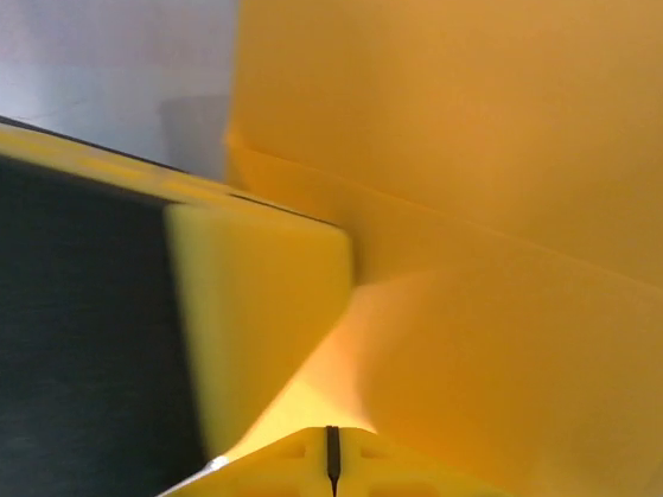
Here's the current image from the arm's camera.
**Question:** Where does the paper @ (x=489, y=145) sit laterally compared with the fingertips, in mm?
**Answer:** Compared with the fingertips, the paper @ (x=489, y=145) sits off to the side by 22 mm to the right.

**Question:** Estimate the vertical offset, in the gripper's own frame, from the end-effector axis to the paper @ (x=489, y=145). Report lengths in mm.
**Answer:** To line the gripper up with the paper @ (x=489, y=145) in its own frame, it must move 60 mm up.

